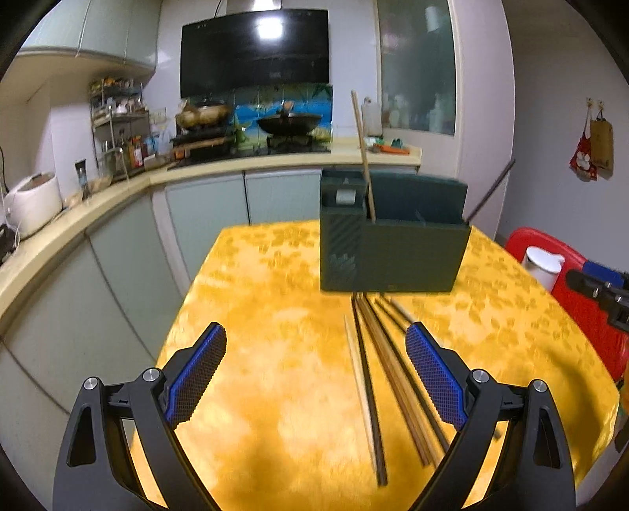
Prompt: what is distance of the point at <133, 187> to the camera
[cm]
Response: 70.5 cm.

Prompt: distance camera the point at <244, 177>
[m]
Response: 0.904 m.

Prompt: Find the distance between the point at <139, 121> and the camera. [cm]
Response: 101.0 cm.

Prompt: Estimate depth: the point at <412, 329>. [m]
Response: 0.103 m.

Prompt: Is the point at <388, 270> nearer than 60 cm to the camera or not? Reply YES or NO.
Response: YES.

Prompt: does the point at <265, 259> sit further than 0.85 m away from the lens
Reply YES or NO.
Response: NO.

